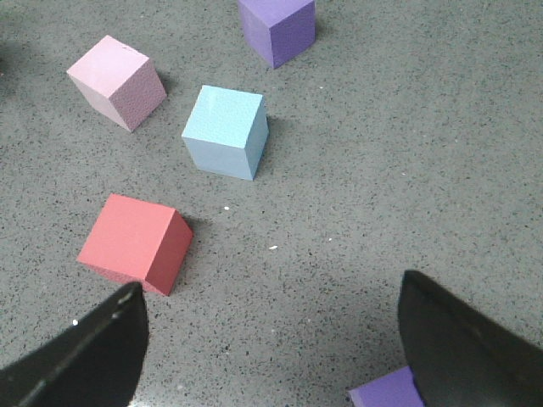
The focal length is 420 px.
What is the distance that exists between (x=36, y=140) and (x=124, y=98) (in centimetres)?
12.3

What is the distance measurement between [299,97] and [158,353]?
0.291 m

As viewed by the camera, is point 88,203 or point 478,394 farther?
point 88,203

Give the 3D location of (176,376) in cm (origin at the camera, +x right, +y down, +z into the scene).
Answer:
(-7.6, 14.9, 34.4)

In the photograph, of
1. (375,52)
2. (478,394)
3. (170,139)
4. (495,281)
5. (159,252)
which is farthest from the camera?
(375,52)

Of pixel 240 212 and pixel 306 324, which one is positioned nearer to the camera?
pixel 306 324

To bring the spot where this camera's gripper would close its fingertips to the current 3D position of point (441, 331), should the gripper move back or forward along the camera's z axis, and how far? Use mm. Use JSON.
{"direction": "back", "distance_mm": 25}

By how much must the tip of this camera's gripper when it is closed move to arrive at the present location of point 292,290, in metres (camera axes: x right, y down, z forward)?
(0.017, 0.053, 0.250)

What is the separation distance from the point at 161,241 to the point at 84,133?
20.1 cm

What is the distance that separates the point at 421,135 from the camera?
42.5cm

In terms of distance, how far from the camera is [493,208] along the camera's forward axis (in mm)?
385

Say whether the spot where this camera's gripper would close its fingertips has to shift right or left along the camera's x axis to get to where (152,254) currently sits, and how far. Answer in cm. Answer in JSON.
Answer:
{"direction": "left", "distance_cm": 9.4}

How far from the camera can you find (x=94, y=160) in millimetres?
443

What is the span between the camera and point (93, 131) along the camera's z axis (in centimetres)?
46.0

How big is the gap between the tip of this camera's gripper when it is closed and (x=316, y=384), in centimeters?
24.8

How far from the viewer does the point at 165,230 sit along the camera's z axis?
0.336m

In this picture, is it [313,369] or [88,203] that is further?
[88,203]

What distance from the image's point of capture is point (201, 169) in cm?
42.4

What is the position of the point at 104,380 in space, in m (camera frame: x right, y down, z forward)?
(-0.035, 0.040, 0.089)

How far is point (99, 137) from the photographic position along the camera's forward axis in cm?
45.6

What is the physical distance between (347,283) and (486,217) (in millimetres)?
141

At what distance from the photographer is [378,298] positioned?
1.171 ft

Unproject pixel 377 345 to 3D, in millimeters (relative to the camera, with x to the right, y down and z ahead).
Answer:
(88, 123, 341)

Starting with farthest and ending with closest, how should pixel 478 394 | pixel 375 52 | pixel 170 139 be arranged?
pixel 375 52
pixel 170 139
pixel 478 394

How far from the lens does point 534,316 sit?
0.341 metres

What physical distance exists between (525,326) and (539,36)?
32.5cm

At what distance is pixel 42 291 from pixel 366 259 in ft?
0.970
